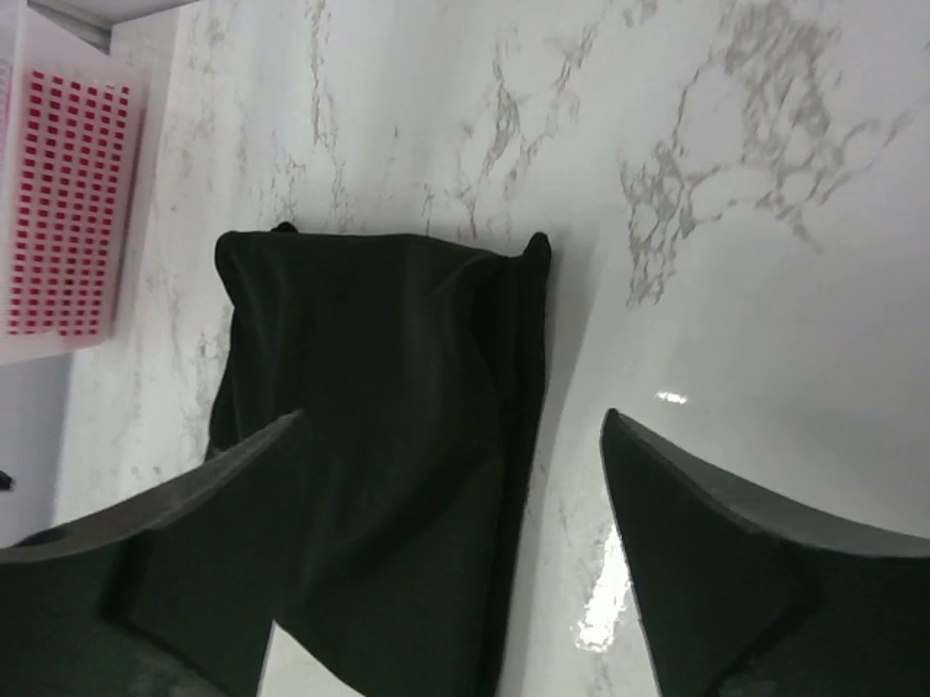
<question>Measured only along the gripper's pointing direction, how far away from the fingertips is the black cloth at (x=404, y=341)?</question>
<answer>approx. 8.2 centimetres</answer>
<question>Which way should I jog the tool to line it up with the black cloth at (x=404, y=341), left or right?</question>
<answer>left</answer>
